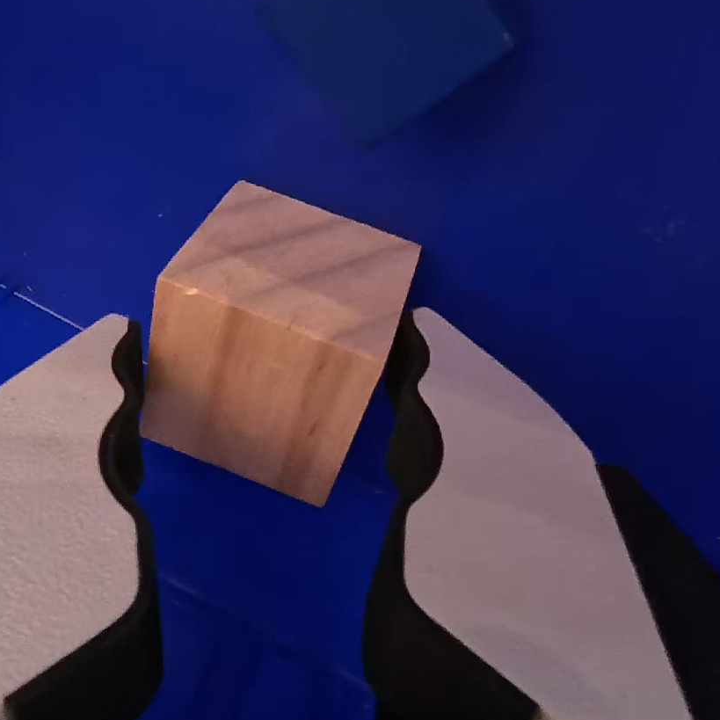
Please give distance of the point at (x=492, y=517) from the point at (x=70, y=238). Give it in inches. Answer: 4.8
Estimate how far from the lens the point at (x=492, y=517) is. Give it in inches. Answer: 3.4
I'd like to know the distance between the point at (x=447, y=453) and the point at (x=601, y=529). Give it in inches. Answer: 0.8
What's the depth of the point at (x=70, y=238) in this frame (inches)? Answer: 6.3
The point at (x=661, y=148) is how far from the point at (x=112, y=89) (inches)? Answer: 3.9
